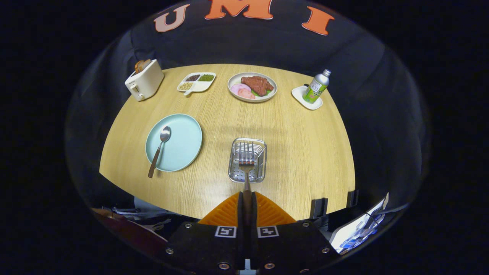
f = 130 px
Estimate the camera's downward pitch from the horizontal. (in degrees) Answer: 65 deg
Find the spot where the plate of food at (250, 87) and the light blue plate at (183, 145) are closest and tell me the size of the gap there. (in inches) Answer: 7.1 in
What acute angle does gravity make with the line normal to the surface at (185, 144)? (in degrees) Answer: 3 deg
